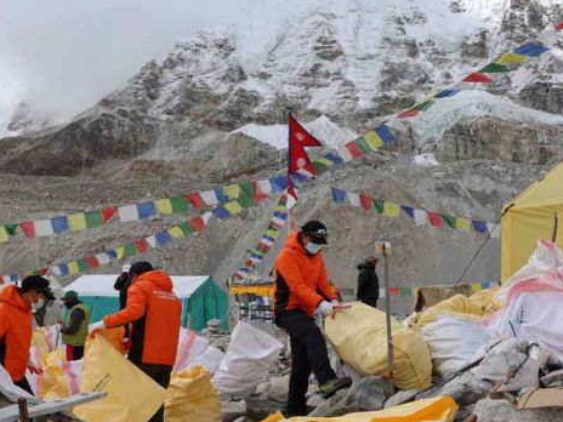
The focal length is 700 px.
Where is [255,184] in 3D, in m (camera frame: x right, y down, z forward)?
(-0.45, -0.45, 12.10)

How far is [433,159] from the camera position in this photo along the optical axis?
5018 cm

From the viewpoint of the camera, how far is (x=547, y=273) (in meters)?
6.45

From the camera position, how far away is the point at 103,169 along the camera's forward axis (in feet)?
175

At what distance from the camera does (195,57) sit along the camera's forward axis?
74789 mm

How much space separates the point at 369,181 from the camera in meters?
32.6

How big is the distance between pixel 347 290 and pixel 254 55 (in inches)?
2503

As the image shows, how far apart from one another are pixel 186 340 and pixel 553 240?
423cm

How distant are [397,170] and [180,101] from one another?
3298cm

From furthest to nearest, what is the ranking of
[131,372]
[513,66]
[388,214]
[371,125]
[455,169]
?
[371,125] > [455,169] > [388,214] > [513,66] > [131,372]

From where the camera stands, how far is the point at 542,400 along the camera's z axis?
323cm

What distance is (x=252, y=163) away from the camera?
44642 mm

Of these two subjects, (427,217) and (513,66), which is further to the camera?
(427,217)

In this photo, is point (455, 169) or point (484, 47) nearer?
point (455, 169)

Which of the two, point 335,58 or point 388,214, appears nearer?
point 388,214

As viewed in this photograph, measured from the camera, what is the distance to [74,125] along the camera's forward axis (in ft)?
189

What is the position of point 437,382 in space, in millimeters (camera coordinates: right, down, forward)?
(1179, 1299, 5332)

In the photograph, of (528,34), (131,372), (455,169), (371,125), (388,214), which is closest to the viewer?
(131,372)

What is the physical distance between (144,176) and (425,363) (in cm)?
4174

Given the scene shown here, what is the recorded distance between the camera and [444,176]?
3412 centimetres

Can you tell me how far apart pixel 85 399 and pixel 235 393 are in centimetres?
380

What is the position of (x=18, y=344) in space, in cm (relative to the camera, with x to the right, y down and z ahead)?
(-190, 97, 503)

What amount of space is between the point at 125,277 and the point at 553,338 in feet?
13.6
